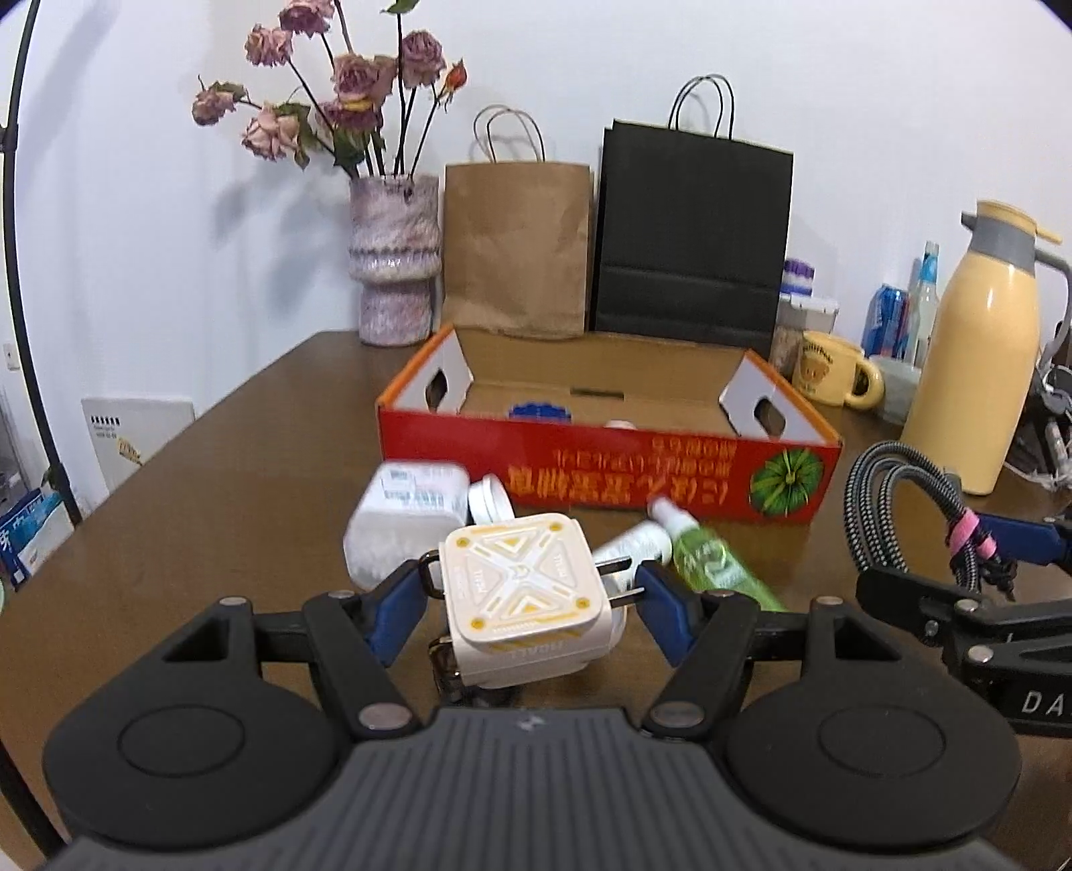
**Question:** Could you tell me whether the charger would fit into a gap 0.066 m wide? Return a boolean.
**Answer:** True

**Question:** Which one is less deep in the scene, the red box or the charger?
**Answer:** charger

